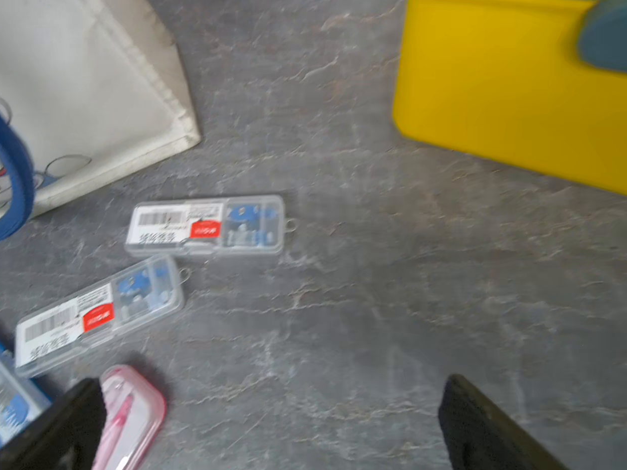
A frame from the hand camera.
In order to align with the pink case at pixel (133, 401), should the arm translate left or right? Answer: Left.
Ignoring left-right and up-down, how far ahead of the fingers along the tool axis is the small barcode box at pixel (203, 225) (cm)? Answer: ~16.4 cm.
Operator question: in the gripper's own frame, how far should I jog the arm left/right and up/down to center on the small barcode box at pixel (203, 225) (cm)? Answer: 4.9 cm to the left, then 3.9 cm down.
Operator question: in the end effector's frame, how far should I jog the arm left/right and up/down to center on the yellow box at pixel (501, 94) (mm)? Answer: 133 mm to the right, then 56 mm up.
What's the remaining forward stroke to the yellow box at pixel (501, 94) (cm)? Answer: ~13.9 cm.
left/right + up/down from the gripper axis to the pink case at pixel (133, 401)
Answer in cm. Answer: 8.7 cm to the left, then 11.5 cm down.
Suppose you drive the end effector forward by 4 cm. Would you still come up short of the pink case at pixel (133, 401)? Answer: Yes.
